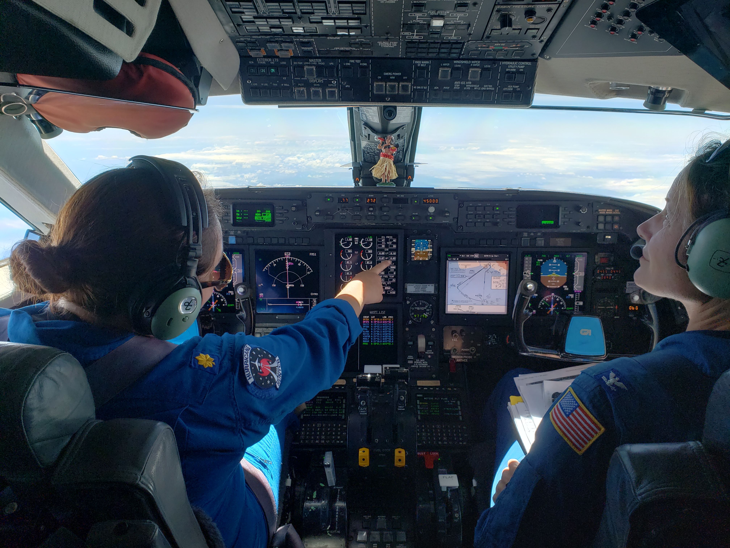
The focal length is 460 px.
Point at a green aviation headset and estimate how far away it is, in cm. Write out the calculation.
Location: (176, 277)
Endpoints: (166, 340), (181, 164)
Apparent size = sqrt((181 - 166)^2 + (340 - 164)^2) = 177 px
Real size ≈ 22.0 cm
Depth = focal length * real size / apparent size = 460 * 22.0 / 177 = 57.2 cm
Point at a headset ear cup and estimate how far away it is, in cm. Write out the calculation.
Location: (166, 306)
Endpoints: (132, 324), (199, 288)
Apparent size = sqrt((199 - 132)^2 + (324 - 288)^2) = 76 px
Real size ≈ 9.3 cm
Depth = focal length * real size / apparent size = 460 * 9.3 / 76 = 56.3 cm
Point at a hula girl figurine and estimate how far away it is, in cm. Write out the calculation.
Location: (385, 161)
Endpoints: (385, 184), (388, 135)
Apparent size = sqrt((388 - 385)^2 + (184 - 135)^2) = 49 px
Real size ≈ 15.0 cm
Depth = focal length * real size / apparent size = 460 * 15.0 / 49 = 140.8 cm
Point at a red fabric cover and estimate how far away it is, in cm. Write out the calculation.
Location: (115, 110)
Endpoints: (18, 82), (193, 103)
Apparent size = sqrt((193 - 18)^2 + (103 - 82)^2) = 176 px
Real size ≈ 28.9 cm
Depth = focal length * real size / apparent size = 460 * 28.9 / 176 = 75.5 cm
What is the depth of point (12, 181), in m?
1.167
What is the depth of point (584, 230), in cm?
122.4
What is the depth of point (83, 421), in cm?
43.6
